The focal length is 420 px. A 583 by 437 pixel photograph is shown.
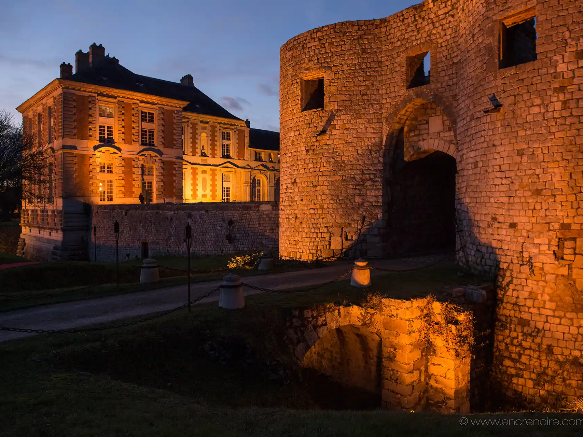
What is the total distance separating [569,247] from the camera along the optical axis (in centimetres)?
763

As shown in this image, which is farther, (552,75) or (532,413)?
(552,75)

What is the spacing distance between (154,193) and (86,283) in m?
13.8

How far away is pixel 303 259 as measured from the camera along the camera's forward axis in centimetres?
1491

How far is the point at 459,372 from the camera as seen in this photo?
318 inches

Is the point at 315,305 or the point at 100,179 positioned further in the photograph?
the point at 100,179

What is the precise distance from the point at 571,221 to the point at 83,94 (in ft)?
96.0

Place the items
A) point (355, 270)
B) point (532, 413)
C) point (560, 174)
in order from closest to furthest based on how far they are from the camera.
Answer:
point (532, 413), point (560, 174), point (355, 270)

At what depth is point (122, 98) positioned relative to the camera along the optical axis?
98.4 ft

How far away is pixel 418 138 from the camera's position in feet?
41.9

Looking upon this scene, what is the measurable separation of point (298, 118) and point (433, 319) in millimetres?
9113

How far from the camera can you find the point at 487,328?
8582mm

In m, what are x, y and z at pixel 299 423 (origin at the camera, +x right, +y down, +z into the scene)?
(0.09, 2.32, 4.78)

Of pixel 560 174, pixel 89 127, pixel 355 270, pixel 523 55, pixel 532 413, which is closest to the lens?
pixel 532 413

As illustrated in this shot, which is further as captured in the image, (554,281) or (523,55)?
(523,55)

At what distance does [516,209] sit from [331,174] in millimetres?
6671

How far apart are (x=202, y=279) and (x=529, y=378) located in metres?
7.93

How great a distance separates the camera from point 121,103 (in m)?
30.0

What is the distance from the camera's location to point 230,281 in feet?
25.2

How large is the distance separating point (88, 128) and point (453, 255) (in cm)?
2530

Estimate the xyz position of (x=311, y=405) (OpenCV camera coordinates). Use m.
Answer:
(0.33, 3.05, 6.87)

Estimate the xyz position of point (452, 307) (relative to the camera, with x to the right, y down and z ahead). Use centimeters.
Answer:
(313, 173, 817)

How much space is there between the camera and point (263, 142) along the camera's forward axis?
45.0 meters
